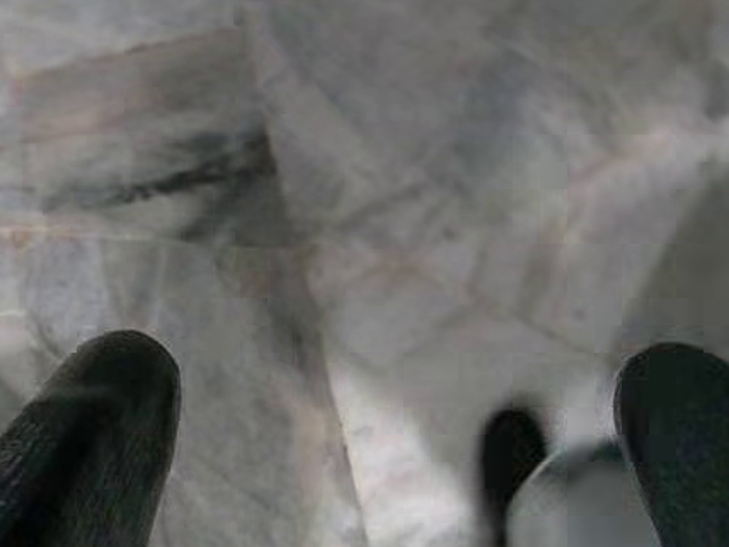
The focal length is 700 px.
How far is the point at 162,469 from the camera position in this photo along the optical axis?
0.095 metres

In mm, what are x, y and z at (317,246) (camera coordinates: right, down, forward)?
(-46, -26, 697)

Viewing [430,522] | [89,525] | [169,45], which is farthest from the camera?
[169,45]

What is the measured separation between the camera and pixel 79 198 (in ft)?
2.459

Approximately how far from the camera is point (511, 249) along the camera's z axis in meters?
0.671

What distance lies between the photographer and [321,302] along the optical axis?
690 mm

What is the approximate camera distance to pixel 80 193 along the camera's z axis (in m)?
0.750

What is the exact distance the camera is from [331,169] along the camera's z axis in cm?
70.4

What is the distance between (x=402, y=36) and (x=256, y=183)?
0.676 ft

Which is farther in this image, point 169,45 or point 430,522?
point 169,45

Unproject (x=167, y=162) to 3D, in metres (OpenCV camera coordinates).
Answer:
(-0.206, -0.115, 0.735)

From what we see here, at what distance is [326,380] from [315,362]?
0.021 m

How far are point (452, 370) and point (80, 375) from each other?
60.0cm

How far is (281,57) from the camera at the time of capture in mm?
727

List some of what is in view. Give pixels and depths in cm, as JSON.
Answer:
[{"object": "floor", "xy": [365, 172], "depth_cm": 69.9}]

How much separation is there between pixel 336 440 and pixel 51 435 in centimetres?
62.0

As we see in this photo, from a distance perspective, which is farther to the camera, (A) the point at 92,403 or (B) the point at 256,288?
(B) the point at 256,288

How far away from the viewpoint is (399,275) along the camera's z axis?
2.237 feet
